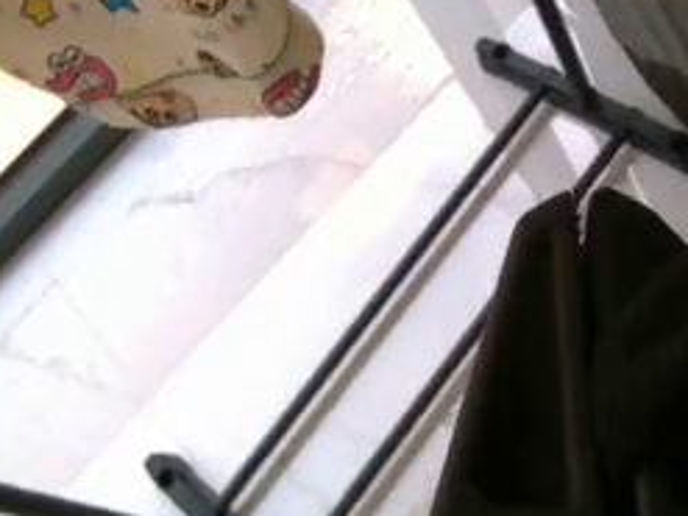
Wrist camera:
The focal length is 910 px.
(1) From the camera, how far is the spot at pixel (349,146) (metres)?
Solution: 1.25
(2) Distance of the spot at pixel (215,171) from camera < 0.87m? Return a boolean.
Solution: false
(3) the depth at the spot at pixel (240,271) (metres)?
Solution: 1.23
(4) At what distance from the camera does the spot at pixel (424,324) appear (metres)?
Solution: 1.10
